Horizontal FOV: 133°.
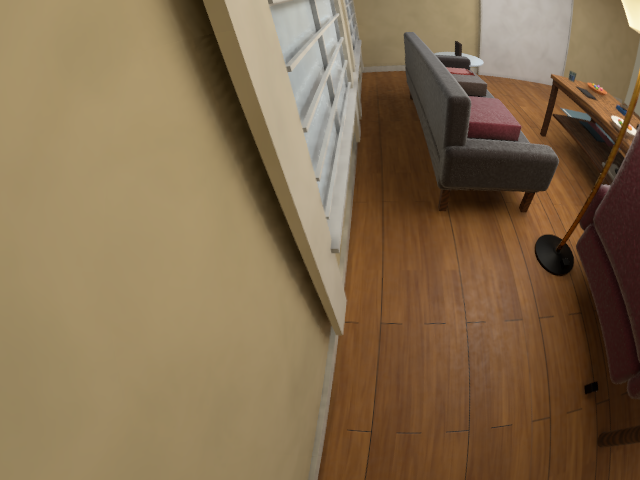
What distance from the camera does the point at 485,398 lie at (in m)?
1.114

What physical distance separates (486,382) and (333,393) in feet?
2.792

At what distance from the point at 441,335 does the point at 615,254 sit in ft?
3.652

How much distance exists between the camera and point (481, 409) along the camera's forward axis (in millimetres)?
1084

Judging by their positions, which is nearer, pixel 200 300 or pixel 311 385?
pixel 200 300

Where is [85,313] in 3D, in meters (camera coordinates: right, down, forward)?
(-0.247, 0.077, 0.208)

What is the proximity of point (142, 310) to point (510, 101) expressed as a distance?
4.476 metres

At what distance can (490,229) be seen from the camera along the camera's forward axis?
1.763 metres

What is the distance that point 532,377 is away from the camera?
109.1 cm

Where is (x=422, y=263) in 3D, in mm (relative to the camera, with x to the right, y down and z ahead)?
(674, 155, 1721)

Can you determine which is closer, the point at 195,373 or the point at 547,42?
the point at 195,373

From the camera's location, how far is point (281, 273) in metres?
0.773

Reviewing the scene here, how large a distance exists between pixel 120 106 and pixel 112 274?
0.200 m

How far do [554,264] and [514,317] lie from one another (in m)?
0.548

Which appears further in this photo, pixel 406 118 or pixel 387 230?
pixel 406 118

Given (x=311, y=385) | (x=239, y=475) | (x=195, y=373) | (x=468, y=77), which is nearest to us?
(x=195, y=373)

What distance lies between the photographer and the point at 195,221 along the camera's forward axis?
0.407 m

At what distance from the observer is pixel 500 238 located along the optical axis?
1.698 metres

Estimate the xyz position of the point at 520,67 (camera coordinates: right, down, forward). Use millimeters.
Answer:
(3537, -3043, 3256)

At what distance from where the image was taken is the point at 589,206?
1070 mm

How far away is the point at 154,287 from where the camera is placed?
0.317 meters

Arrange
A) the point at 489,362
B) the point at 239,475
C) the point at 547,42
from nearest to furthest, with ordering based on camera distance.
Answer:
the point at 239,475 < the point at 489,362 < the point at 547,42

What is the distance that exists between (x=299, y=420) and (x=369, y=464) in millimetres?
569
